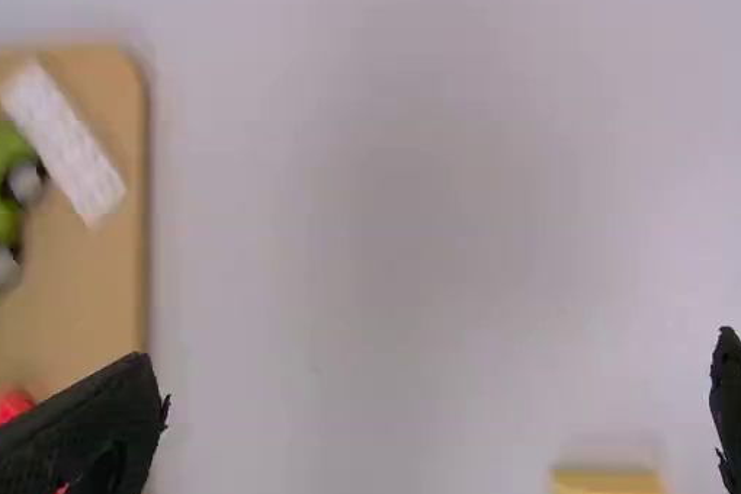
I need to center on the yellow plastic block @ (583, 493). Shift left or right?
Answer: right
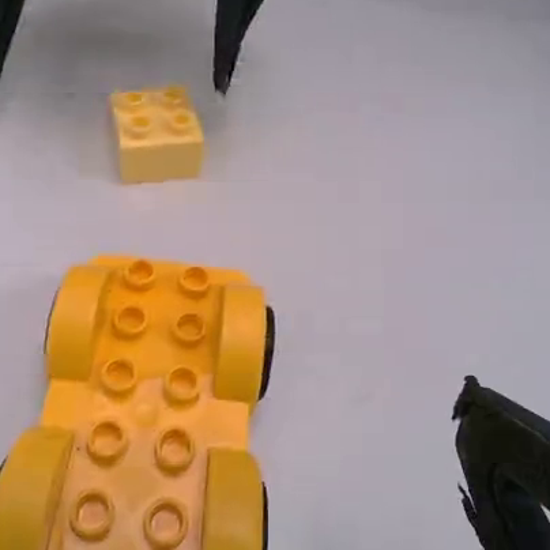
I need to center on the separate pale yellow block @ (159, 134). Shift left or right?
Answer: left
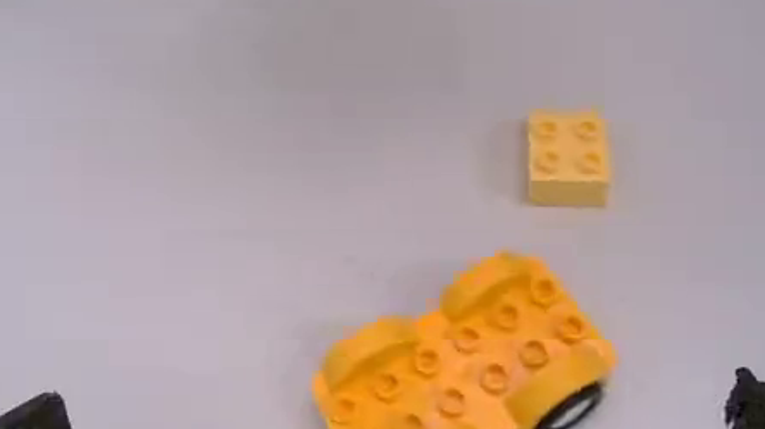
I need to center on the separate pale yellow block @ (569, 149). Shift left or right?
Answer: right
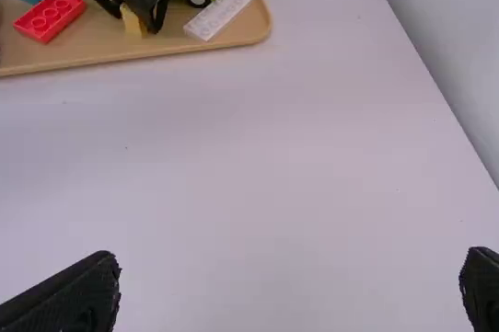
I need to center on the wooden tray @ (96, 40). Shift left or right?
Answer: left
